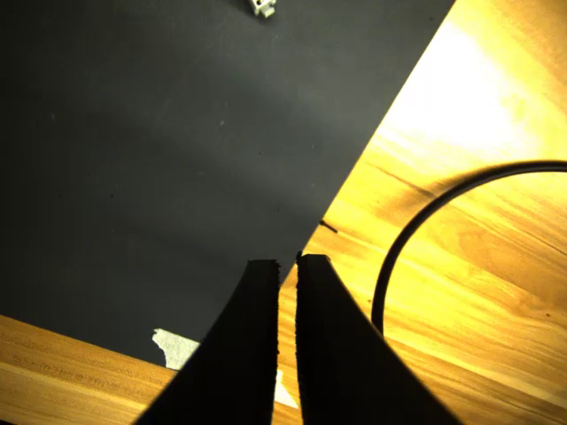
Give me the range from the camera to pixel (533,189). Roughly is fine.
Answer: It's 0.30 metres away.
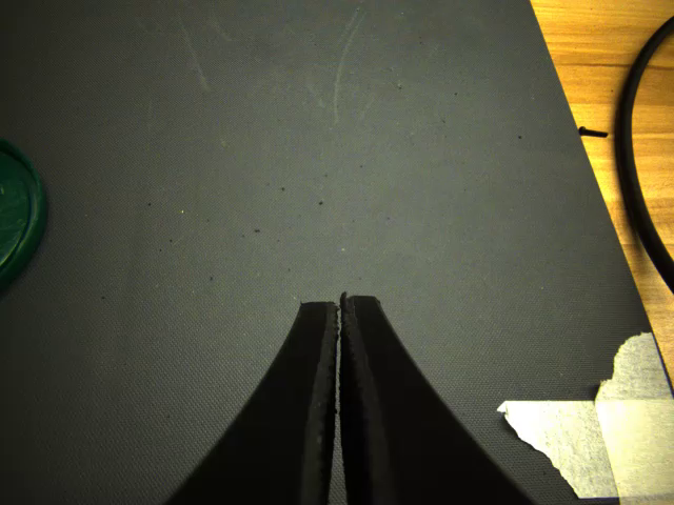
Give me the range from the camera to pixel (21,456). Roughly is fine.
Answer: It's 0.22 metres away.
